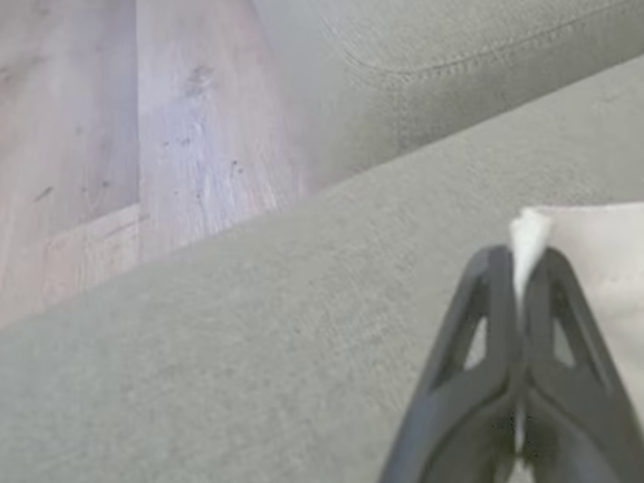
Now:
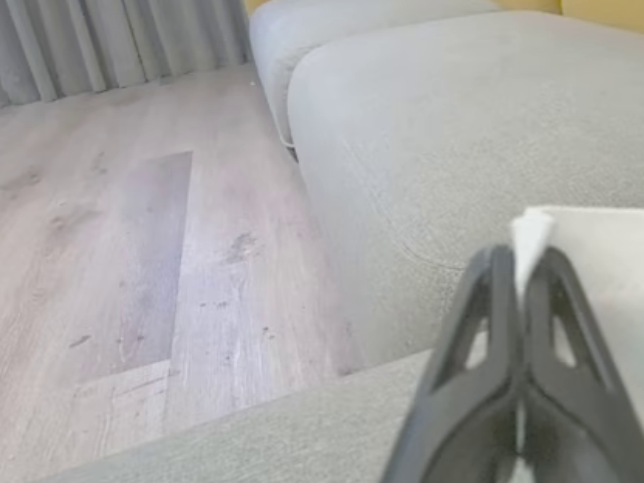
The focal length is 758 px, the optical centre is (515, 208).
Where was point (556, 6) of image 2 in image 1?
out of view
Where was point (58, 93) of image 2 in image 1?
out of view
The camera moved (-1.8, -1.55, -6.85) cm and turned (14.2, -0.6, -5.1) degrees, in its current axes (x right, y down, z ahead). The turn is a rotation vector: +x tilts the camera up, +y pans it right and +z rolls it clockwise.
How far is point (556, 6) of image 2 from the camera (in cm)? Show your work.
Match in image 1: out of view, so can't triangulate
Depth by eye ≈ 166.2 cm
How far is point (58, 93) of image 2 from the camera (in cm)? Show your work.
Match in image 1: out of view, so can't triangulate
Depth by eye ≈ 314.5 cm
